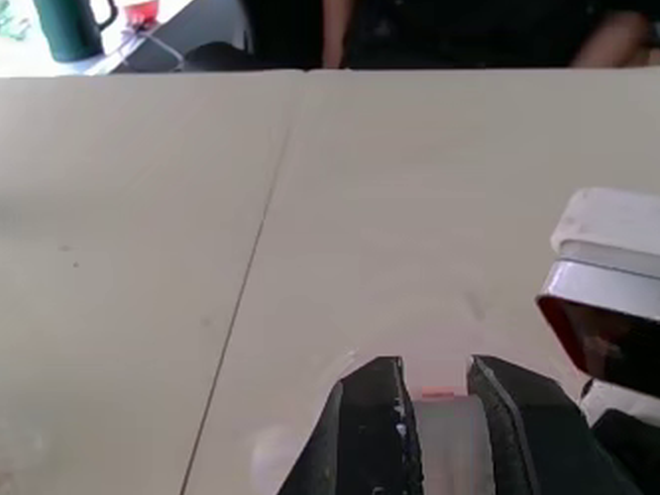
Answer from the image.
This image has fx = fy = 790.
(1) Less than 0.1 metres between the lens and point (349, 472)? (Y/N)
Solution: Y.
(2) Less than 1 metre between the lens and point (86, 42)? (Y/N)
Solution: N.
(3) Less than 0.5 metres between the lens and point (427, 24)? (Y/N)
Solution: N.
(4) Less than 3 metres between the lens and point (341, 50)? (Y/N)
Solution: Y.
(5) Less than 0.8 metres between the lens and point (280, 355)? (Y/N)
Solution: Y.
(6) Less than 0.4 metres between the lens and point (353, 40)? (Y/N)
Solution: N.
